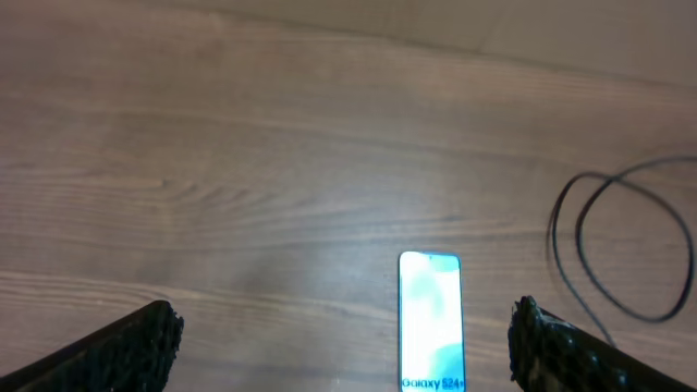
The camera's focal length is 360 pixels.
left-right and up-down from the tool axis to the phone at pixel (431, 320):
9.6 centimeters to the right / 23.9 centimeters down.
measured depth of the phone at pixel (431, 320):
41.1 centimeters.
